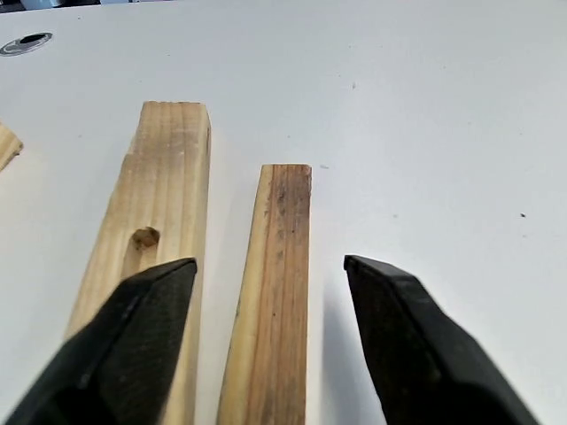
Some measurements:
point [247, 257] z distance from camera = 4.4 inches
range to the loose crossbar at [281, 221] = 4.7 inches
spatial distance the loose crossbar at [281, 221] to point [247, 257] = 0.9 inches
foreground pick, point [296, 228] vs point [89, 173] = Point [296, 228]
range to point [388, 235] = 5.1 inches
